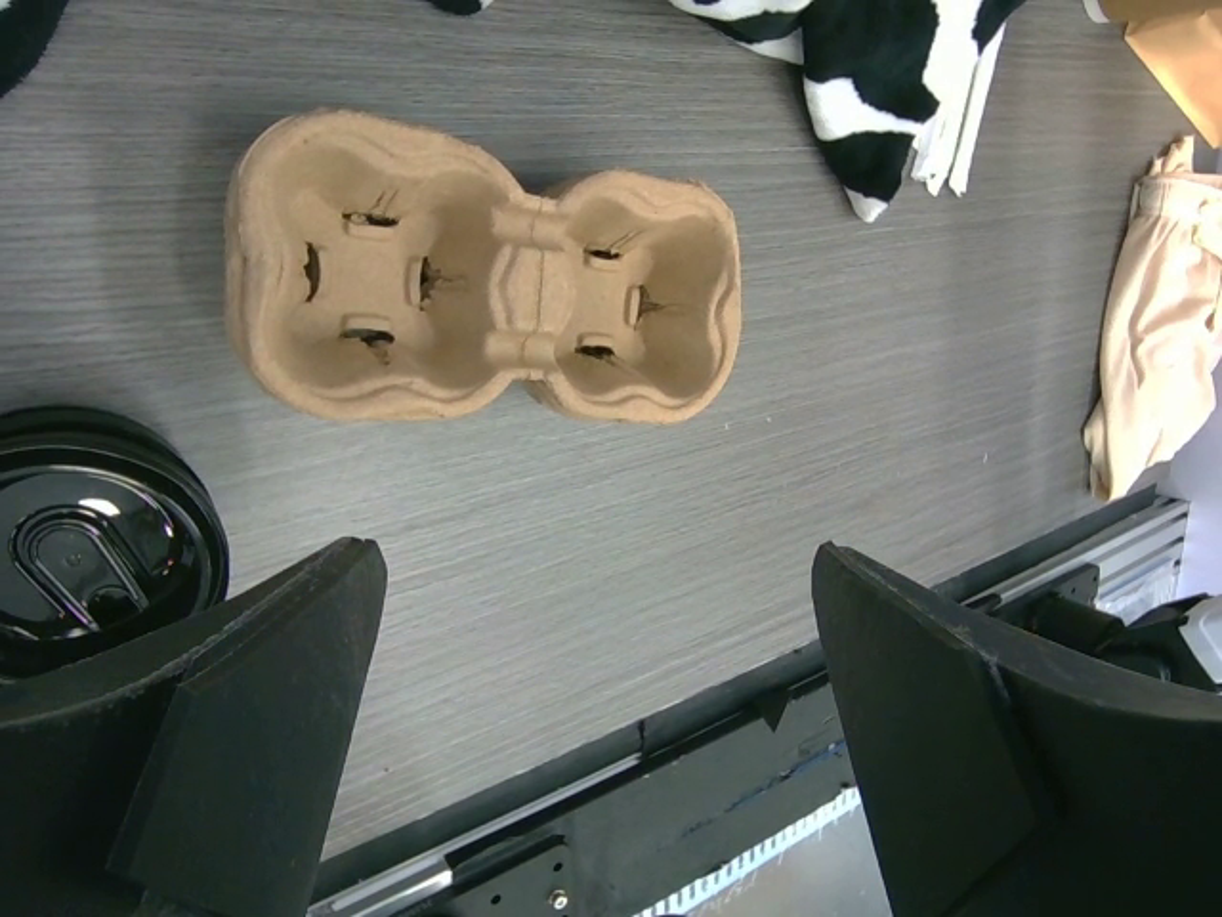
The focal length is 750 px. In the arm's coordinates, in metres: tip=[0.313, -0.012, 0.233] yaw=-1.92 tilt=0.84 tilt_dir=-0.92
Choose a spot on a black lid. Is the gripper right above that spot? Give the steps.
Black lid: pixel (111, 533)
Where the gripper would land: (344, 419)
Gap right in the image ≈ -0.089 m
Gap up in the image ≈ -0.024 m
Image right, in the arm's axes = (cos(yaw), sin(yaw)) = (cos(-1.92), sin(-1.92)) = (-0.342, -0.940)
Image up, in the arm's axes = (-sin(yaw), cos(yaw)) = (0.940, -0.342)
Move = gap right × image right + gap up × image up = -0.089 × (-0.342, -0.940) + (-0.024) × (0.940, -0.342) = (0.008, 0.092) m
Goal = tip + move = (0.313, -0.012) + (0.008, 0.092) = (0.321, 0.080) m
Length of the move = √(0.008² + 0.092²) = 0.092 m
Lined up (within 0.02 m)? 0.092 ≥ 0.02, so no
